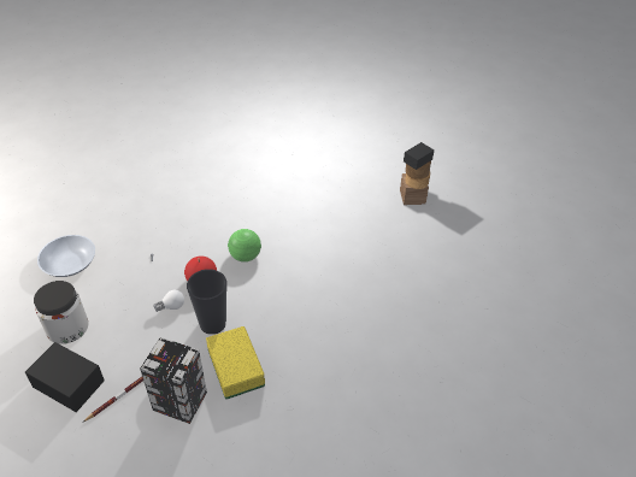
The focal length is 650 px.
What is the distance between the camera and the block seen at (418,155), in meters? Answer: Depth: 1.35 m.
Estimate depth: the cup seen at (210,307). Report lengths in meters. Answer: Maybe 1.12 m.
Depth of the box seen at (65,376) from the viewer, in meters? Answer: Roughly 1.06 m from the viewpoint.
